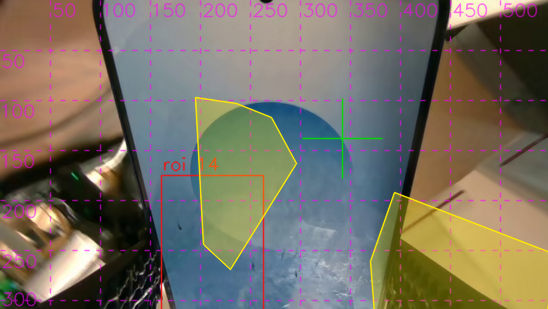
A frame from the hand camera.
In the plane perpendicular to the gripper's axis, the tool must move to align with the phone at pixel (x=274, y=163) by 1 mm to the right and 36 mm up.
